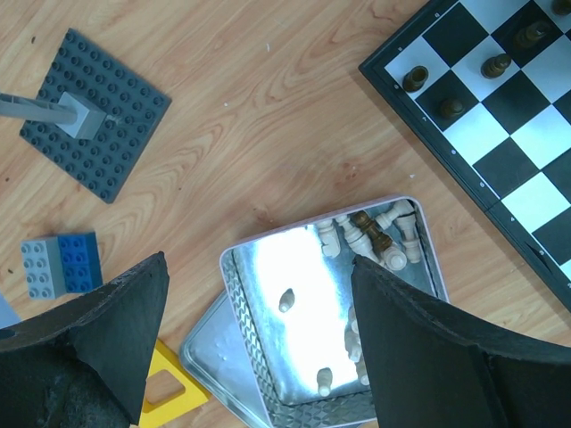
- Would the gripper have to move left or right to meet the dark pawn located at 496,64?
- right
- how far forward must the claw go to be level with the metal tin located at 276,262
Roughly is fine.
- approx. 12 centimeters
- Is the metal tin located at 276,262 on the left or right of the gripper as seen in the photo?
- right
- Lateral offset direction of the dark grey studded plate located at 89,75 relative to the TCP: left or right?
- left
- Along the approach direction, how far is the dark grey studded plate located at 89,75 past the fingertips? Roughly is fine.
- approx. 27 centimeters
